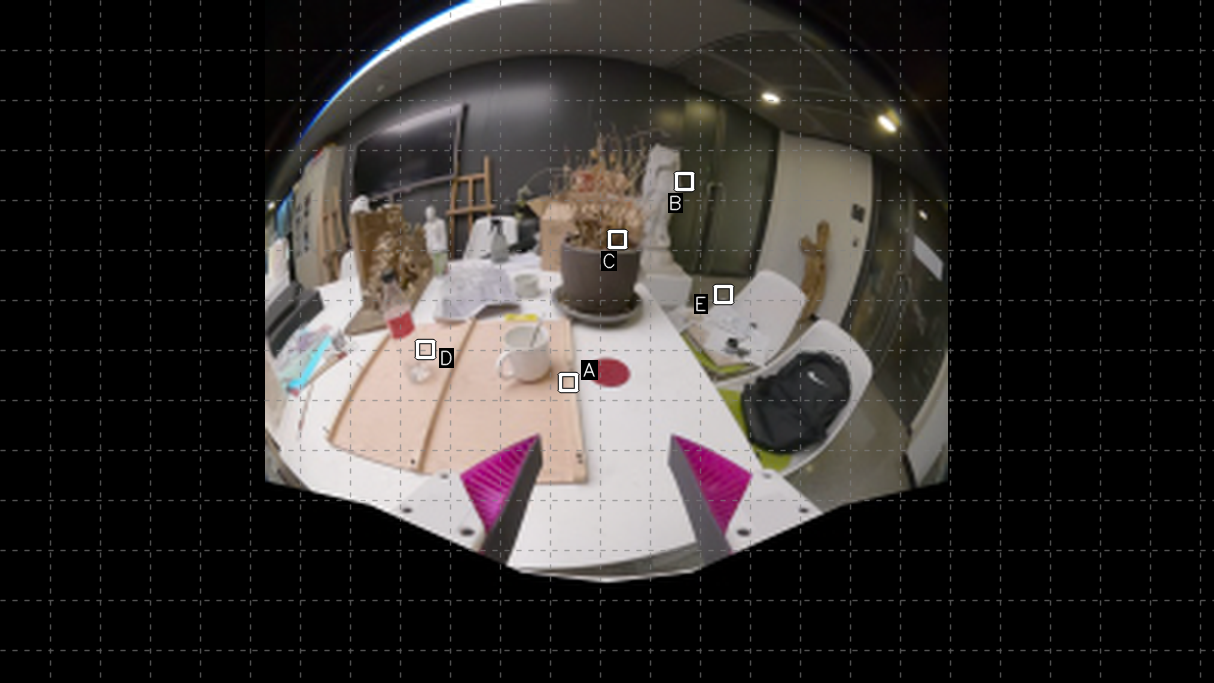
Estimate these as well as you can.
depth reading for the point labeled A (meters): 0.502
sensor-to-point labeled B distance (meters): 2.608
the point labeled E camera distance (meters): 3.006
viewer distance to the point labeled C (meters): 0.660
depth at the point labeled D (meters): 0.555
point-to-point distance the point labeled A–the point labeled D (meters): 0.393
